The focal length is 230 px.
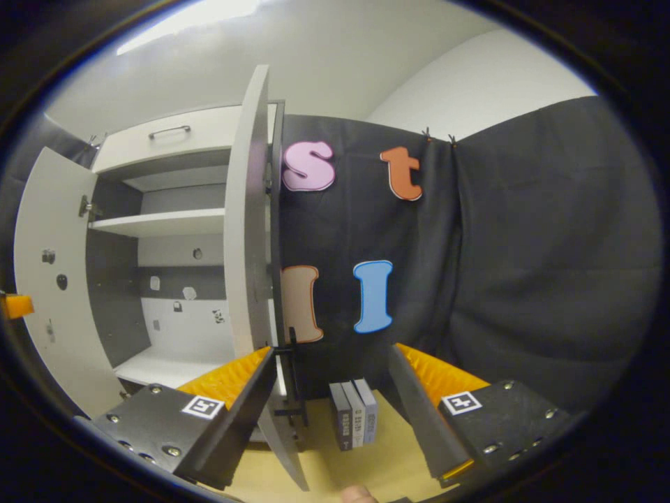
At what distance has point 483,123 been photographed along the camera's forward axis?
0.77 metres

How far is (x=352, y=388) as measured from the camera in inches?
19.26

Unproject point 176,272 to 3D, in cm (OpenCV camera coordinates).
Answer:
(-49.9, 7.4, 56.1)

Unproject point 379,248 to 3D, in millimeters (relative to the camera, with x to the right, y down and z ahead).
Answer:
(154, -12, 751)

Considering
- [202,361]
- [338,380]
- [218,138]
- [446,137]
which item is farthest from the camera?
[446,137]

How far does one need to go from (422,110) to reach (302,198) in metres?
1.35

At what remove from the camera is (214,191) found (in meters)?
0.60

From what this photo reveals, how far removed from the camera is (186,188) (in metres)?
0.57

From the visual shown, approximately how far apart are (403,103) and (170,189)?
6.131 ft

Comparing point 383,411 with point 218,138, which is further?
point 383,411

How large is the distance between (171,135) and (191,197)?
289 millimetres

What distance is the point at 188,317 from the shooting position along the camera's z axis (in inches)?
22.12

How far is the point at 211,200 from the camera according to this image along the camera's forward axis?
1.946 feet

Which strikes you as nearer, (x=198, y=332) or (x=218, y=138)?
(x=218, y=138)

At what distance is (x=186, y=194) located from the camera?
0.57m

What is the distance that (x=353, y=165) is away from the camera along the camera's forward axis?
742 mm

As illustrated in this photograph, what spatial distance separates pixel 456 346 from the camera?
2.446 ft

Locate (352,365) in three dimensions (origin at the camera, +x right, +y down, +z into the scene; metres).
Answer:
(0.070, 0.484, 0.728)

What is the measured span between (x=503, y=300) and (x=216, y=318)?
972mm

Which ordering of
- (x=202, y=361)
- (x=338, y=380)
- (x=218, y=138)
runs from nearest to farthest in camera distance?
(x=218, y=138) → (x=202, y=361) → (x=338, y=380)

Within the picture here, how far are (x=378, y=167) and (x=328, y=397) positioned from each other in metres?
1.04

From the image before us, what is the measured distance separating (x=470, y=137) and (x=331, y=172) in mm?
722

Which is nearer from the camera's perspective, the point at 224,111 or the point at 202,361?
the point at 224,111
